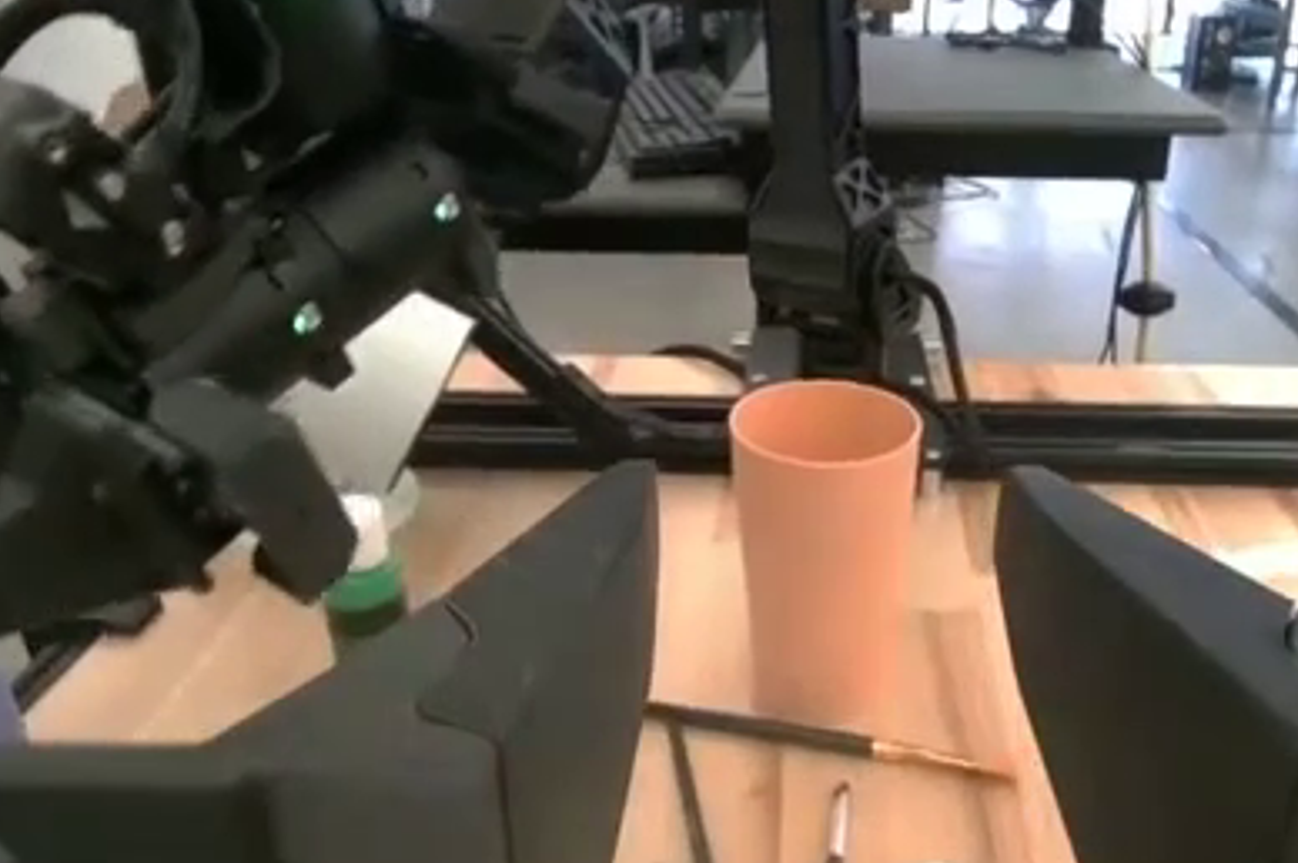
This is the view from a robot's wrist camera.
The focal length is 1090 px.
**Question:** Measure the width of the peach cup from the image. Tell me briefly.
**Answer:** Looks like 0.066 meters.

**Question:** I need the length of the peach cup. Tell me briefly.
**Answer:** Somewhere around 0.147 meters.

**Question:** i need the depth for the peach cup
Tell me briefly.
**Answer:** It's about 0.424 meters away.

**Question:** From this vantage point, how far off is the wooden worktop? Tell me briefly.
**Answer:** Approximately 0.401 meters.

